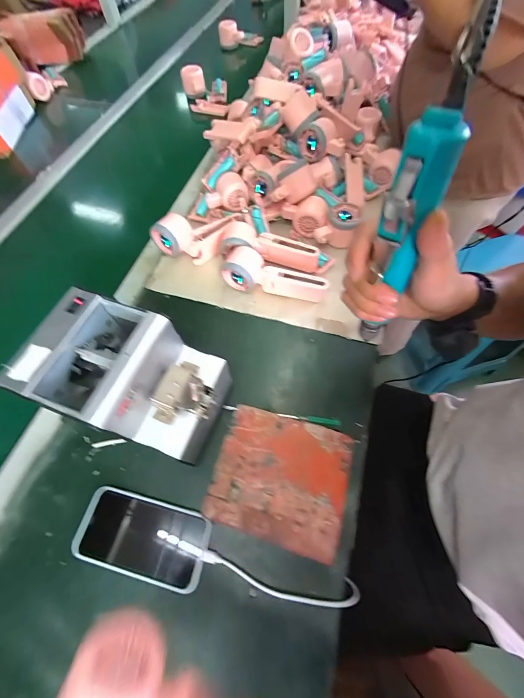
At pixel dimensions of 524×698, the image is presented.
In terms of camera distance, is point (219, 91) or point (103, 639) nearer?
point (103, 639)

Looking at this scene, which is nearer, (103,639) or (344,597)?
(103,639)

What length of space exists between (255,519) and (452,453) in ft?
0.885

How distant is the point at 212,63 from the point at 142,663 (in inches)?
53.88

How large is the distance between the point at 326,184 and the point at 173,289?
13.27 inches

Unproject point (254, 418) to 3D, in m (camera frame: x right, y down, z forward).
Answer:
(-0.009, 0.085, 0.349)

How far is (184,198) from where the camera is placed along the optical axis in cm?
58.9

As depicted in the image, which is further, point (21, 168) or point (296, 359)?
point (21, 168)

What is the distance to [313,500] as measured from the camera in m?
0.307

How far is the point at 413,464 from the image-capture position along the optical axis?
1.784ft

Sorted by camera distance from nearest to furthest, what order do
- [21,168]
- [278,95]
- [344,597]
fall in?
[344,597] < [278,95] < [21,168]

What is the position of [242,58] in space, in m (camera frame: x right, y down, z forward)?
(-0.065, -0.959, 0.943)

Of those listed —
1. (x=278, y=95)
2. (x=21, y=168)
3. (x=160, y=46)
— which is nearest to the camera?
(x=278, y=95)

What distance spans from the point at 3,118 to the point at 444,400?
44.93 inches

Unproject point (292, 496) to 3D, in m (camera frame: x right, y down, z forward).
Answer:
(0.033, 0.160, 0.310)

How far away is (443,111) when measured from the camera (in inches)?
6.35

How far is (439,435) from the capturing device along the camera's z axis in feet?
1.463

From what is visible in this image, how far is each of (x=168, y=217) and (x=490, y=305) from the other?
47.4cm

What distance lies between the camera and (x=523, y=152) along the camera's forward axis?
1.591 ft

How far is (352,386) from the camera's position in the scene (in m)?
0.406

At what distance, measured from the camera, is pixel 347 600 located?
0.978 ft

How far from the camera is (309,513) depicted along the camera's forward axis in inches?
11.84

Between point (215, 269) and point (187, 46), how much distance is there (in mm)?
967
